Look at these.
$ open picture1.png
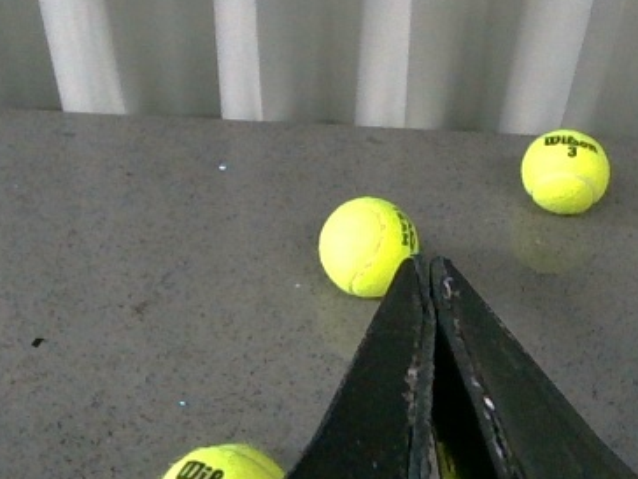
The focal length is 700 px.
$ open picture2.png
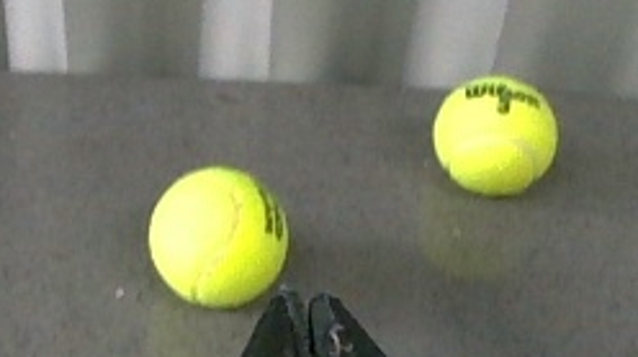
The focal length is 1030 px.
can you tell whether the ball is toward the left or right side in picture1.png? right
